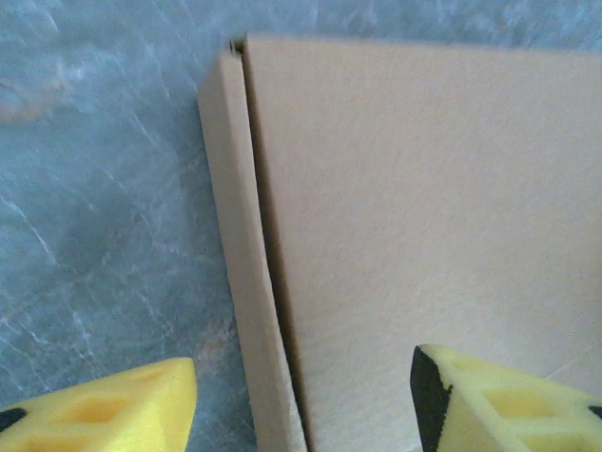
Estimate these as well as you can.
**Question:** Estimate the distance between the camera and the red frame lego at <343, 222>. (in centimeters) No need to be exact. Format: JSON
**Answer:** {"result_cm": null}

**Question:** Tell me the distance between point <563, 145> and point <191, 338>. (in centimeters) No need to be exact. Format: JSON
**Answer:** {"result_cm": 18}

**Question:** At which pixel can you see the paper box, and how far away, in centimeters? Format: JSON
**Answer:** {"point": [426, 206], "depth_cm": 13}

